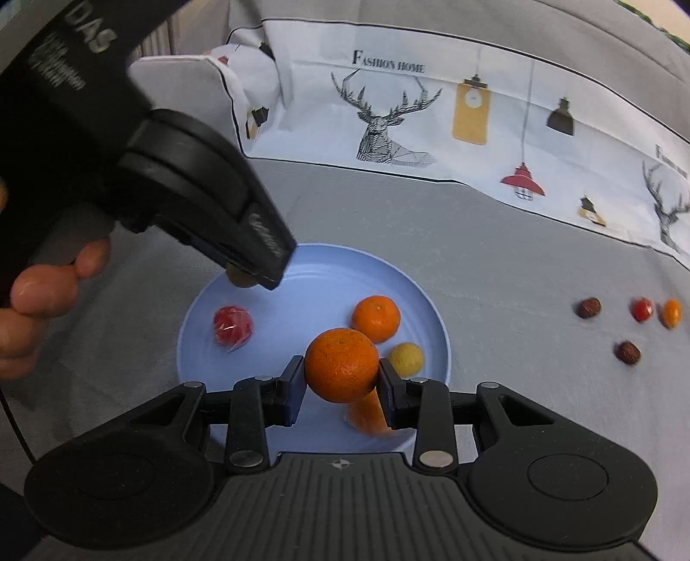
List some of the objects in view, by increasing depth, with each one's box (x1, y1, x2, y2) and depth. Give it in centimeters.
yellow-green round fruit: [387, 342, 425, 378]; 22.4 cm
red wrapped candy: [213, 306, 254, 351]; 22.8 cm
brown nut: [576, 297, 601, 319]; 27.4 cm
blue plate: [177, 244, 451, 460]; 27.8 cm

